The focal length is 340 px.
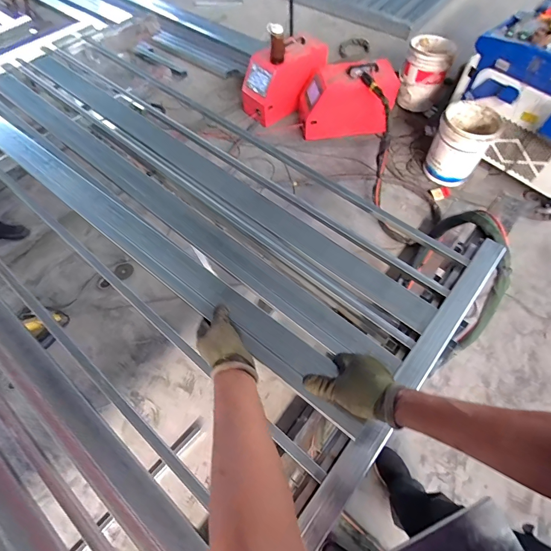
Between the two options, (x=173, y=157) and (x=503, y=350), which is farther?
(x=503, y=350)

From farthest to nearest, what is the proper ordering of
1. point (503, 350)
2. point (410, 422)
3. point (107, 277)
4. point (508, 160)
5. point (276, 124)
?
point (276, 124), point (508, 160), point (503, 350), point (107, 277), point (410, 422)

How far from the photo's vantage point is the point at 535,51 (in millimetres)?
1564

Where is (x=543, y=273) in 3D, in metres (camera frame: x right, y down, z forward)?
(1.361, -0.012, 1.695)

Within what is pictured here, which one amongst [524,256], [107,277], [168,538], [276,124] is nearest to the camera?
[168,538]

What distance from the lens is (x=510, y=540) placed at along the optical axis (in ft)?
1.690

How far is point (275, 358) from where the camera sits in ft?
1.938

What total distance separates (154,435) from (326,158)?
6.469ft

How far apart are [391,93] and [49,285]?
2467 millimetres

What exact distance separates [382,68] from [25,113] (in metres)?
1.845

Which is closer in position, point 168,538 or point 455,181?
point 168,538

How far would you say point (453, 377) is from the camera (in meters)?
1.467

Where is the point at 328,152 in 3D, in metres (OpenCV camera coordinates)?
(0.345, -0.802, 2.206)

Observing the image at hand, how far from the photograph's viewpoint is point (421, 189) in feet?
6.655

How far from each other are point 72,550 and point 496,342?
167.6 centimetres

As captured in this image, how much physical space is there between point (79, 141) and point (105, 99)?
0.195m

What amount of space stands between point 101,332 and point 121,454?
3.535 feet

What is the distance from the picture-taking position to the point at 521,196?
199.8 centimetres

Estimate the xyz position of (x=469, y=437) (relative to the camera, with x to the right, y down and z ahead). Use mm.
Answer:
(247, 207, 427)

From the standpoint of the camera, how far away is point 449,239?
1.750m

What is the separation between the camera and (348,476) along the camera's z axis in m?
0.782

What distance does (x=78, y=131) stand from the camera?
1.105 metres

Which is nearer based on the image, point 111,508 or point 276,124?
point 111,508
